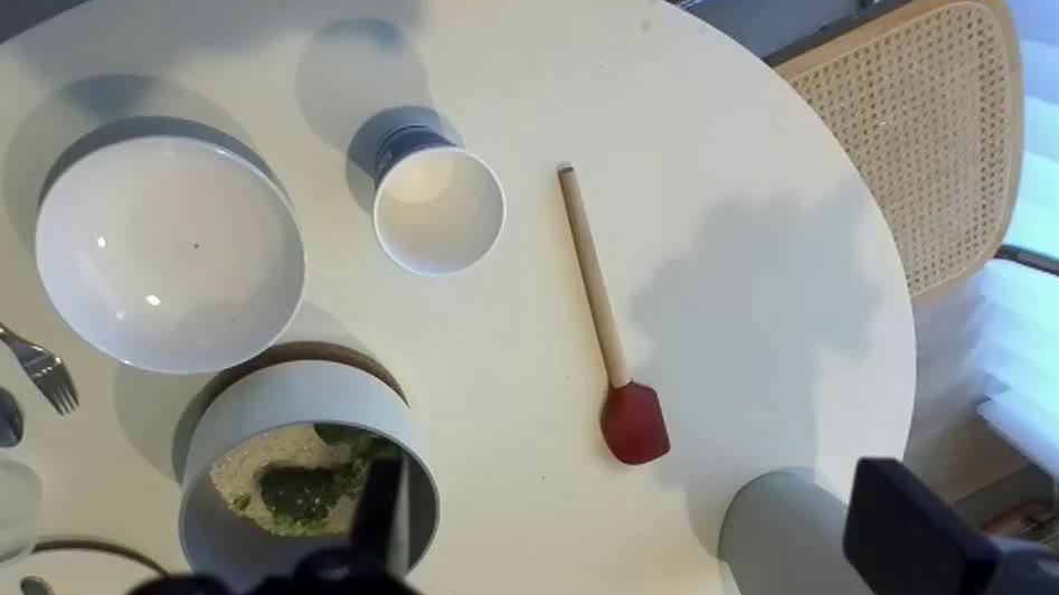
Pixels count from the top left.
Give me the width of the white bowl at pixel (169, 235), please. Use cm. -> 18 cm
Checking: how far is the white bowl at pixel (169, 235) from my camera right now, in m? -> 0.61 m
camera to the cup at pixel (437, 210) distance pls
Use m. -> 0.64 m
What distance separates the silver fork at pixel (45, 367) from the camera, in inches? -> 26 in
